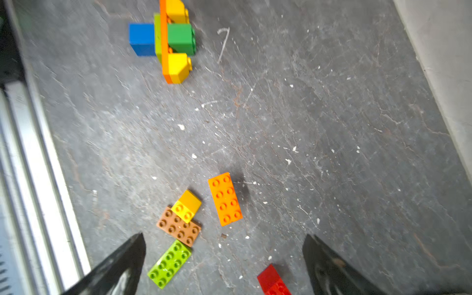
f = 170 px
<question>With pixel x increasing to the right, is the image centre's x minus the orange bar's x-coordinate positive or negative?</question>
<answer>positive</answer>
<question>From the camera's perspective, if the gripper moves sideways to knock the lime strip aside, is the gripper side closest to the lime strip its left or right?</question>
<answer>left</answer>
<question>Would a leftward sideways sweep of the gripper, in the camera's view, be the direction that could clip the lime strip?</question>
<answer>yes</answer>
